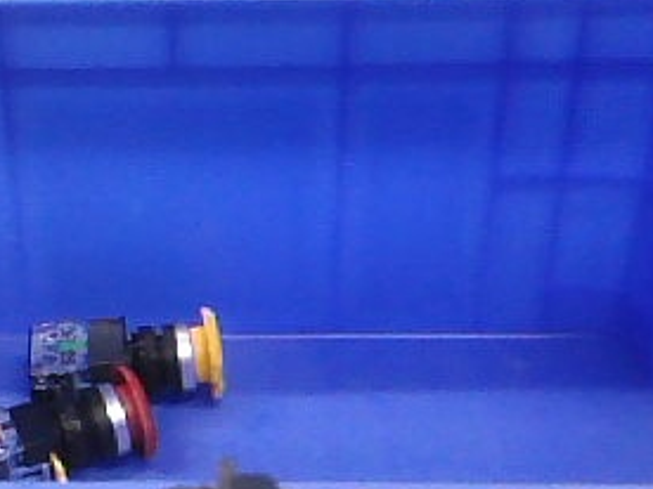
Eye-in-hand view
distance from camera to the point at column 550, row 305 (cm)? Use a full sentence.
The point at column 550, row 305 lies at roughly 53.7 cm from the camera.
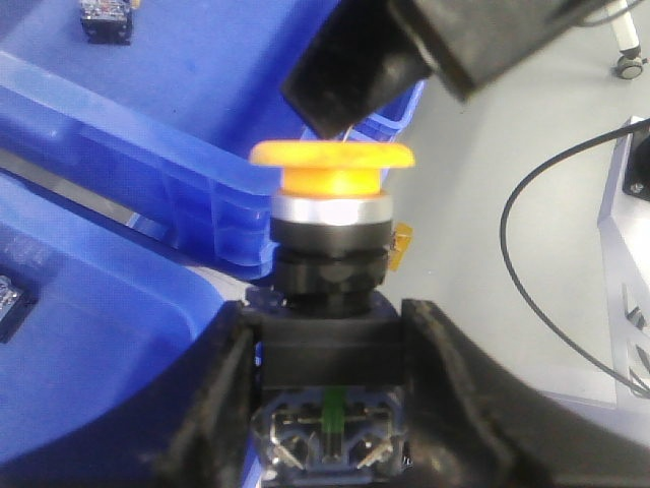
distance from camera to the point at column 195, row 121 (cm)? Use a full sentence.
The point at column 195, row 121 lies at roughly 40.0 cm from the camera.
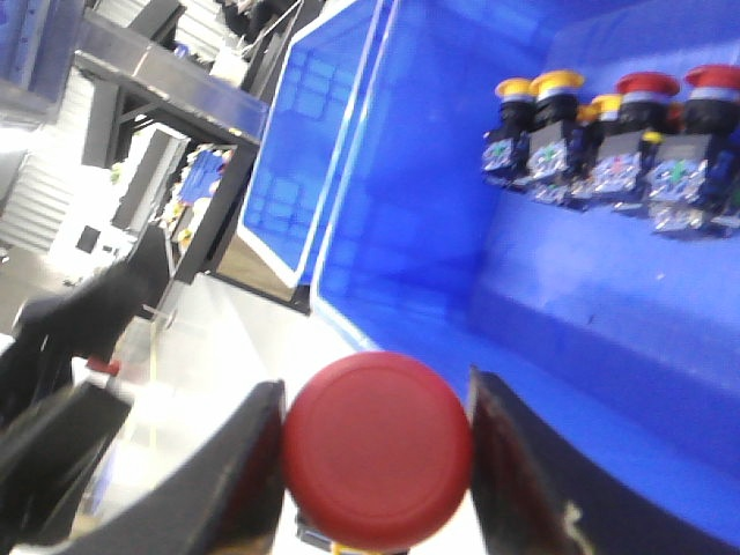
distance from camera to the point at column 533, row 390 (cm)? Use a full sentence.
The point at column 533, row 390 lies at roughly 39.9 cm from the camera.
